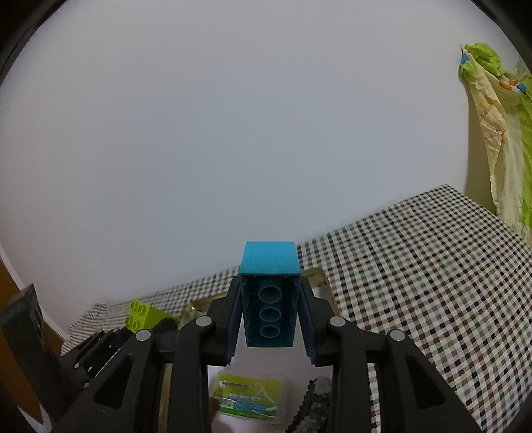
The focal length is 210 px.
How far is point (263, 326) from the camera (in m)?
0.107
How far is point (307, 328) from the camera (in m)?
0.081
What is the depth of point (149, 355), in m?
0.055
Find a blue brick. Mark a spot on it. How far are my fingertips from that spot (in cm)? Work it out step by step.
Where the fingertips would meet: at (273, 284), depth ~ 12.9 cm
Blue brick: at (270, 272), depth ~ 9.8 cm
Forward = object depth - fingertip depth = 9.8 - 12.9 = -3.1 cm
Right of the fingertips ~ -0.2 cm
Down from the fingertips ~ -1.5 cm
Straight-line distance = sqrt(forward**2 + right**2 + down**2) = sqrt((-3.1)**2 + (-0.2)**2 + (-1.5)**2) = 3.4 cm
